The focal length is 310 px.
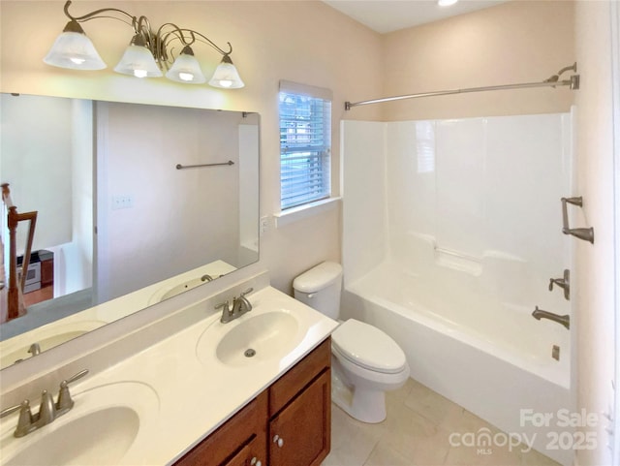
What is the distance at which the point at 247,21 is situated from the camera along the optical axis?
5.18 feet

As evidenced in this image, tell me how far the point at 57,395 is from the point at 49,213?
606mm

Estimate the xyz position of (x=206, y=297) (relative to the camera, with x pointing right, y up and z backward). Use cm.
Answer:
(-50, -32, -153)

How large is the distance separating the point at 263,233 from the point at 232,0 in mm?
1170

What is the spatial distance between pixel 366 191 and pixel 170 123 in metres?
1.71

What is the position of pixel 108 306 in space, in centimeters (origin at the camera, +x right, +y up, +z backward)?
(-78, -28, -122)

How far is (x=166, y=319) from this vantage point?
1359mm

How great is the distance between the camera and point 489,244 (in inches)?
95.1

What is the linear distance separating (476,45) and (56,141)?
8.76 ft

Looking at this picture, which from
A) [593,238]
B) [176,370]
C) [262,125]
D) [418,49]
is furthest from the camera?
[418,49]

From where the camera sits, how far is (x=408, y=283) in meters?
2.86

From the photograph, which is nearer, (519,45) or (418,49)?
(519,45)

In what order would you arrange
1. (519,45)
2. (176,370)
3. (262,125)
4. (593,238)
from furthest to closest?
1. (519,45)
2. (262,125)
3. (176,370)
4. (593,238)

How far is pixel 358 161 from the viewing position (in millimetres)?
2539

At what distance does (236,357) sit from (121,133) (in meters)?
1.08

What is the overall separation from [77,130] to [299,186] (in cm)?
127

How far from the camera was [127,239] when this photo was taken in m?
1.29

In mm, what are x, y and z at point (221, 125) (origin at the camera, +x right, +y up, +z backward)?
(-435, 528, -1544)

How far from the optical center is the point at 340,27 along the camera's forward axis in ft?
7.21

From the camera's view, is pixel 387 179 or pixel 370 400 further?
pixel 387 179

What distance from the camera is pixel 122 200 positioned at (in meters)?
1.25

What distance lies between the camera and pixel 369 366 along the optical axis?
1.73 m

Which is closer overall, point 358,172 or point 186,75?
point 186,75
